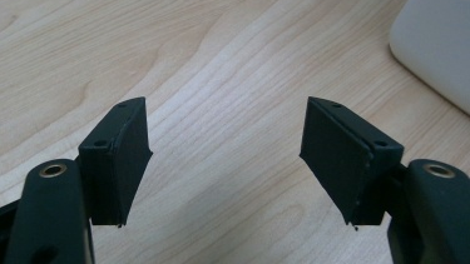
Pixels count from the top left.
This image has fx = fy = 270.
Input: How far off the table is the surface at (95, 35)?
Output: About 0 millimeters.
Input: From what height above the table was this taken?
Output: About 132 millimeters.
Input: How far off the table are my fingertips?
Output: About 32 millimeters.
